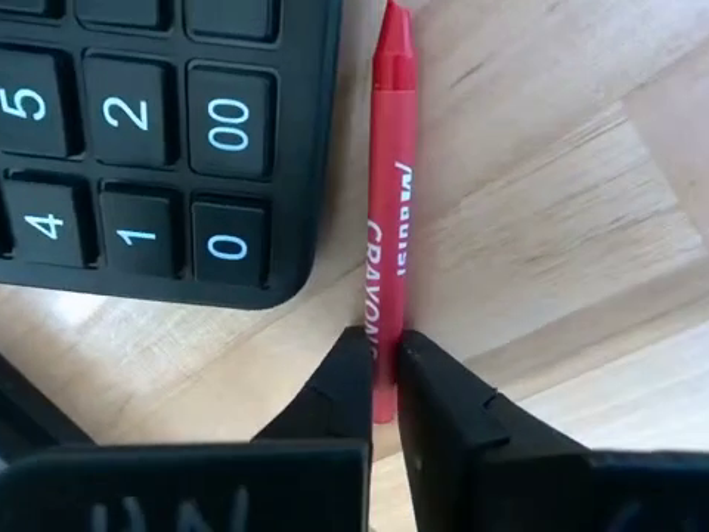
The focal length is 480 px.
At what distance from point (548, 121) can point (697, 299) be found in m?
0.04

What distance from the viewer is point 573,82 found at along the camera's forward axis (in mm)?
75

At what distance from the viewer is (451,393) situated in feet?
0.24

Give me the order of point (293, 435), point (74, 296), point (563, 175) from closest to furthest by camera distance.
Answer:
point (293, 435), point (563, 175), point (74, 296)

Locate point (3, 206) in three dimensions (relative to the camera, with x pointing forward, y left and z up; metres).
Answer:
(0.079, 0.059, 0.010)

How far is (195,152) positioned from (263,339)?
0.155 feet

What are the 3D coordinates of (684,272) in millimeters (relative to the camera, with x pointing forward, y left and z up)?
(85, -59, -1)

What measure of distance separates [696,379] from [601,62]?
64mm

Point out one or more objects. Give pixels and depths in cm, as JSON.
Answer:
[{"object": "red crayon", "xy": [390, 176], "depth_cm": 8.1}, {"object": "black calculator", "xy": [95, 133], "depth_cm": 7.2}]

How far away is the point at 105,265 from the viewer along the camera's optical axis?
3.26 inches

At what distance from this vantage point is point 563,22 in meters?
0.07

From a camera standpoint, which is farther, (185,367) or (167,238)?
(185,367)

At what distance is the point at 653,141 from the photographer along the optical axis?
7.7 centimetres

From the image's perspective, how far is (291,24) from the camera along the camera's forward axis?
0.217 feet

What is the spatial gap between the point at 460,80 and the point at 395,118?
12 millimetres

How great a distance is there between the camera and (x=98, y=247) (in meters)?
0.08

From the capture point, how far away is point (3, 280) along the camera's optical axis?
8.6 cm
